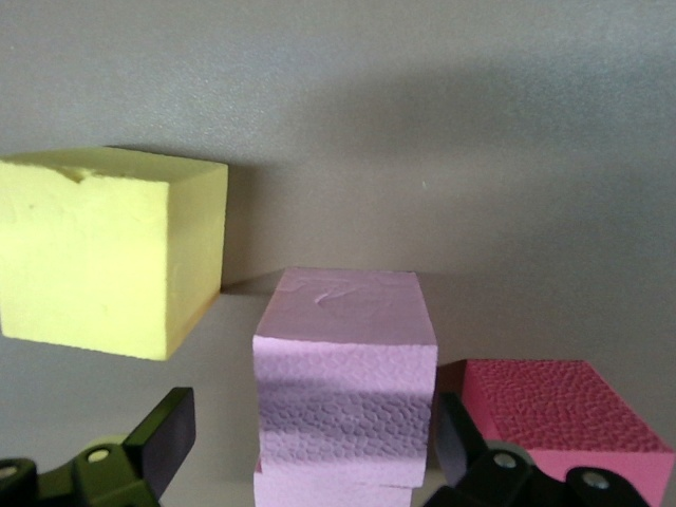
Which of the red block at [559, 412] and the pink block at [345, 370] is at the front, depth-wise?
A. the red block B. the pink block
B
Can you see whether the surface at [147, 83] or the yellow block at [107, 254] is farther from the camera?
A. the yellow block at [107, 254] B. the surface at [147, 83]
B
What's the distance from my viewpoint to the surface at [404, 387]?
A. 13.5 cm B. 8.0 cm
A
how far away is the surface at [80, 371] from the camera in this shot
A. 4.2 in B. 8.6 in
B
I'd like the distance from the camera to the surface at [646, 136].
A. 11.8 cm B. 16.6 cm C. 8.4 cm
B
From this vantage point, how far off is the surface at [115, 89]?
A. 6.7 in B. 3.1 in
A
